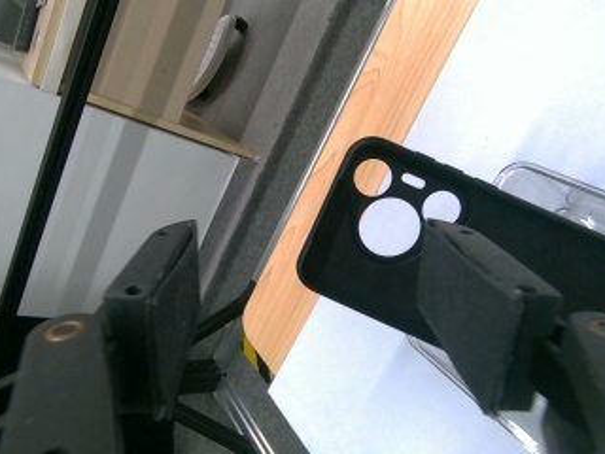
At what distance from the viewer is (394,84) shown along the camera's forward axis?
36.2cm

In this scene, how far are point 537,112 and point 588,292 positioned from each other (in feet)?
0.387

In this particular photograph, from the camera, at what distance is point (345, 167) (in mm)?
191

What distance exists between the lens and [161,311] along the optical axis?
0.231ft

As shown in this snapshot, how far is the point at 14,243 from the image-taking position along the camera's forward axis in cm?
110.7

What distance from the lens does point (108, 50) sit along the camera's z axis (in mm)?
1060

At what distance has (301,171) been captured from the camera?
4.322ft

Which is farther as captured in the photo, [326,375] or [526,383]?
[326,375]

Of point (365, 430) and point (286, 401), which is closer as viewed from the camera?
point (365, 430)

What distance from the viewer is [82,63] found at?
0.766m

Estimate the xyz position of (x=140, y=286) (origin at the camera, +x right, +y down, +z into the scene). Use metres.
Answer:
(-0.028, 0.010, 0.069)

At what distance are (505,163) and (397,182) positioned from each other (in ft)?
0.358

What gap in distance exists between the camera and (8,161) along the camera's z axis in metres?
1.010

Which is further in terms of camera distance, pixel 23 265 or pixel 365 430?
pixel 23 265

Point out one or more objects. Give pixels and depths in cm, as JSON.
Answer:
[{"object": "case", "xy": [600, 260], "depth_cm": 19.4}]

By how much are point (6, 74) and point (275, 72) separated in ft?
2.788

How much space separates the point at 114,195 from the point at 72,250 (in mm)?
218

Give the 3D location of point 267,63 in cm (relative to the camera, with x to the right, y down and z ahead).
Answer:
(-13.4, -61.5, 153.4)
